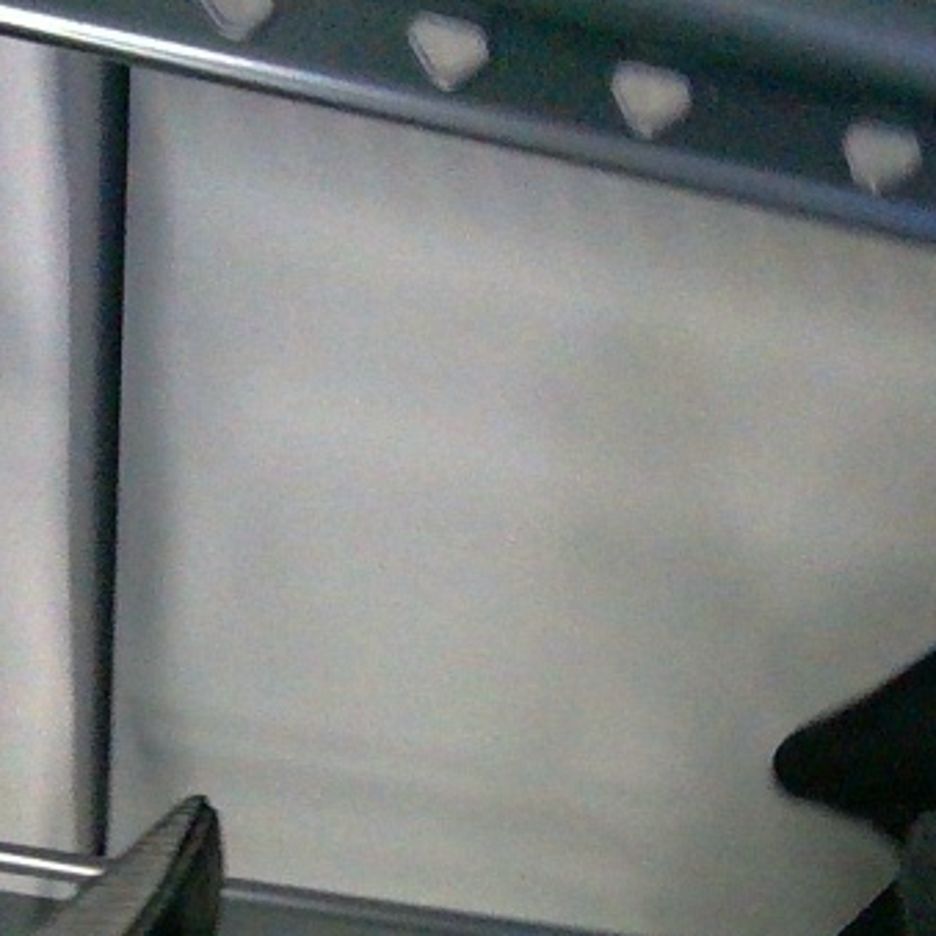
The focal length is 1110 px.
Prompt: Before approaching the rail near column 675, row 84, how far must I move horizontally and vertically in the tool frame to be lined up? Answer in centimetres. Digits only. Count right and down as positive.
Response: [4.9, -4.9]

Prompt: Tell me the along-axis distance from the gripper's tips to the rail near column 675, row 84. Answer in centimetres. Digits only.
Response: 24.6

